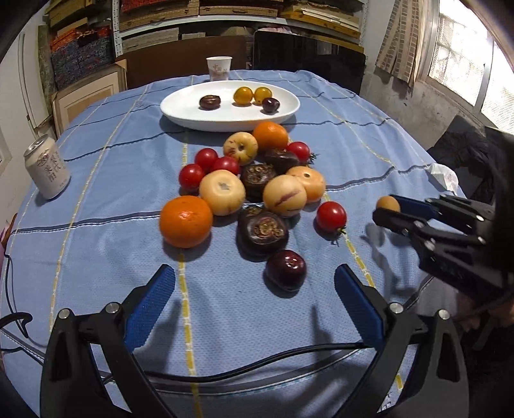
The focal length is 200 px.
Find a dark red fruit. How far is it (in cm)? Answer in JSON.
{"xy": [286, 267], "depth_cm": 13.5}
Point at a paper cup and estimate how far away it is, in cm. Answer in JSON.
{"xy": [218, 66], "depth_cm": 43.3}
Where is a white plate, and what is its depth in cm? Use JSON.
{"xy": [181, 108], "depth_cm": 32.3}
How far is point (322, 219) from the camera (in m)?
0.175
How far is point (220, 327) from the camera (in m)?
0.125
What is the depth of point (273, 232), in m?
0.160
